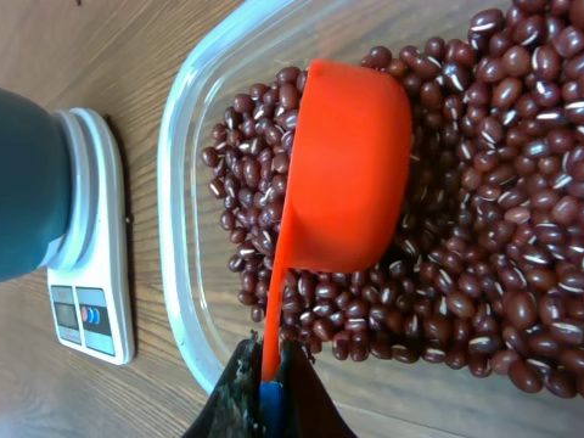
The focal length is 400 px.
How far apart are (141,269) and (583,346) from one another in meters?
0.284

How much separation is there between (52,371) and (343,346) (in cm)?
47.1

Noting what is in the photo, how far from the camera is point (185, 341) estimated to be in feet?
0.414

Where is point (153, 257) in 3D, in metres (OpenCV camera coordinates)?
(-0.103, 0.029, 0.293)

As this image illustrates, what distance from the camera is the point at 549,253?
0.102 metres

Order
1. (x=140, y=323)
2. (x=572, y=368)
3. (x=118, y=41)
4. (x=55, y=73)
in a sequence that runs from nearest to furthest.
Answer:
(x=572, y=368) → (x=140, y=323) → (x=118, y=41) → (x=55, y=73)

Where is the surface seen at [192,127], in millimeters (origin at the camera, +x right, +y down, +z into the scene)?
(-34, -32, 136)

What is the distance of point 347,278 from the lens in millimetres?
133

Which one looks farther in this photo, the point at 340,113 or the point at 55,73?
the point at 55,73

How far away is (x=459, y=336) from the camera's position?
111 millimetres

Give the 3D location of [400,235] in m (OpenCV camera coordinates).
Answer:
(0.035, 0.005, 0.128)

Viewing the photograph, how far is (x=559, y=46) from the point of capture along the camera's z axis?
0.291ft

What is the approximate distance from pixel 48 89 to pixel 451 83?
521 millimetres

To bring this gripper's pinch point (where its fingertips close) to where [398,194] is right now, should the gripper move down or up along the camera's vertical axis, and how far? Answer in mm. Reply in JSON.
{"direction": "up", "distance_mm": 41}

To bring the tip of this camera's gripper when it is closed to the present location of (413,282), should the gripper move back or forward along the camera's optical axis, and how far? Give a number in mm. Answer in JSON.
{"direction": "forward", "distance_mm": 30}

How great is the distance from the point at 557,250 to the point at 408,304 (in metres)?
0.042

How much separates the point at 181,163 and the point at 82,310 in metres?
0.270

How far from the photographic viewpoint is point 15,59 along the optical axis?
1.962 ft

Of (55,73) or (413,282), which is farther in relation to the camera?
(55,73)

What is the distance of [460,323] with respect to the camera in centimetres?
11.2

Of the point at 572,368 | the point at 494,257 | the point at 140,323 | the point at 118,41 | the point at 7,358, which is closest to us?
the point at 572,368

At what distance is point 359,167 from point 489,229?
4.9 cm

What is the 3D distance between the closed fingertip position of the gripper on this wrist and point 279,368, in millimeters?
18

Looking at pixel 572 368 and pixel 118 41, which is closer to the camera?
pixel 572 368

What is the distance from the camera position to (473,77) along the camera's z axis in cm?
10.9

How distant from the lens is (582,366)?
0.282ft

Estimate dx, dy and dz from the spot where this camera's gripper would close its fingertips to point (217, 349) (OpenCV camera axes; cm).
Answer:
(-2.2, 0.9, 3.5)
